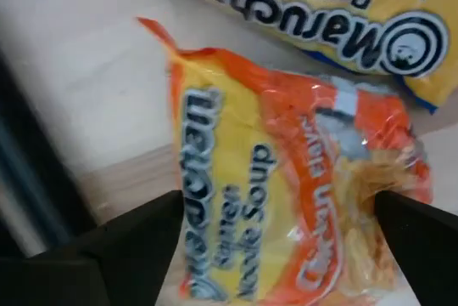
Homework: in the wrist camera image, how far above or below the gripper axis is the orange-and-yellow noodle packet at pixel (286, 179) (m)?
0.014 m up
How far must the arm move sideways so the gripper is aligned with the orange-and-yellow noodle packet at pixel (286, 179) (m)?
0.001 m to the right
